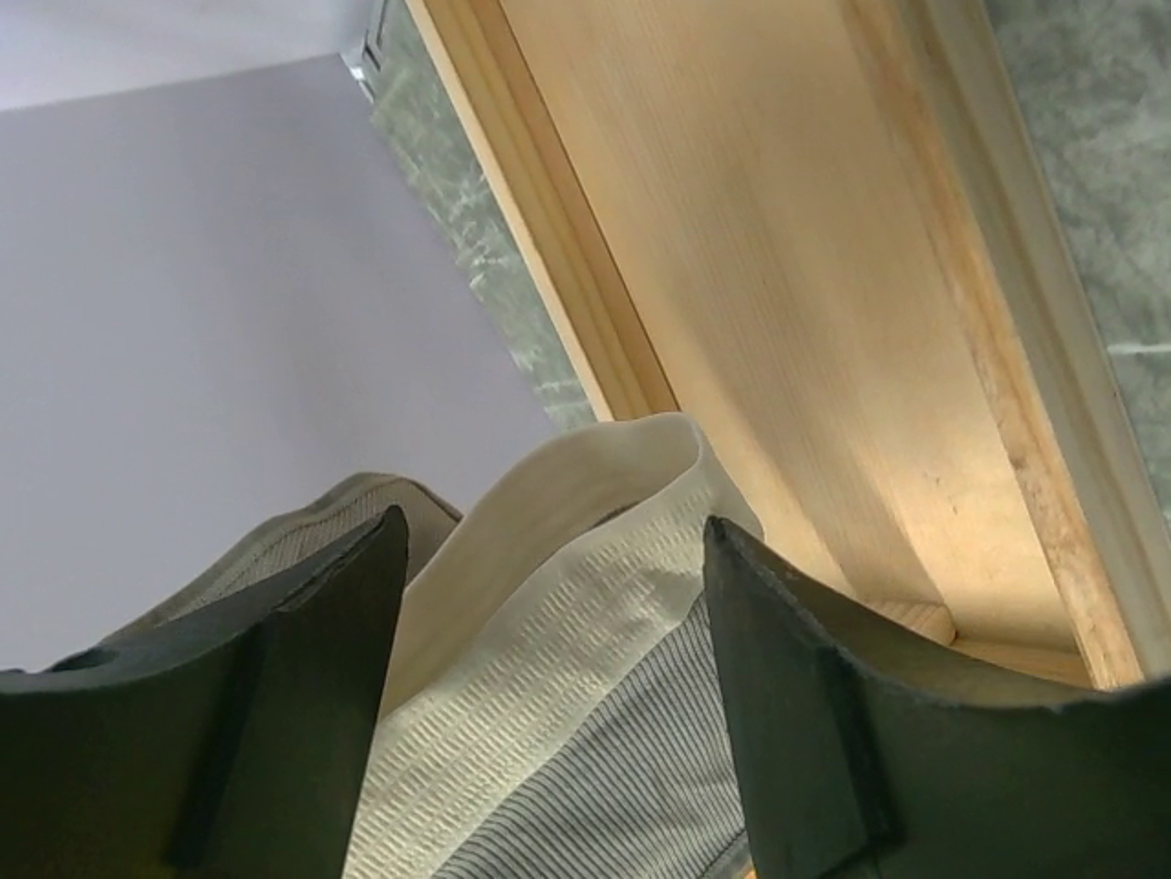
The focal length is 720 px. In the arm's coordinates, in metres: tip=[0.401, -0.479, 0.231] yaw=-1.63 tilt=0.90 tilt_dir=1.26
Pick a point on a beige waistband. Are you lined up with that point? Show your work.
Beige waistband: at (549, 641)
Going straight down, the gripper lands at: (963, 297)
Gap right in the image ≈ 0.007 m, after correcting for the viewing angle (in raw pixels, the point is left of the landing spot)
Gap up in the image ≈ -0.027 m
Image right, in the arm's axes = (cos(yaw), sin(yaw)) = (cos(-1.63), sin(-1.63)) = (-0.059, -0.998)
Image up, in the arm's axes = (-sin(yaw), cos(yaw)) = (0.998, -0.059)
Move = gap right · image right + gap up · image up = 0.007 · (-0.059, -0.998) + (-0.027) · (0.998, -0.059) = (-0.027, -0.005) m
Goal = tip + move = (0.401, -0.479) + (-0.027, -0.005) = (0.374, -0.484) m
Length of the move = √((-0.027)² + (-0.005)²) = 0.027 m
Lined up (within 0.02 m)? 0.027 ≥ 0.02, so no
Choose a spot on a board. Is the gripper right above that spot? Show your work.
Board: at (787, 312)
Going straight down, the gripper lands at: (963, 297)
Gap right in the image ≈ -0.087 m
Gap up in the image ≈ -0.055 m
Image right, in the arm's axes = (cos(yaw), sin(yaw)) = (cos(-1.63), sin(-1.63)) = (-0.059, -0.998)
Image up, in the arm's axes = (-sin(yaw), cos(yaw)) = (0.998, -0.059)
Move = gap right · image right + gap up · image up = -0.087 · (-0.059, -0.998) + (-0.055) · (0.998, -0.059) = (-0.050, 0.090) m
Goal = tip + move = (0.401, -0.479) + (-0.050, 0.090) = (0.351, -0.389) m
Length of the move = √((-0.050)² + 0.090²) = 0.103 m
Lined up (within 0.02 m)? 0.103 ≥ 0.02, so no
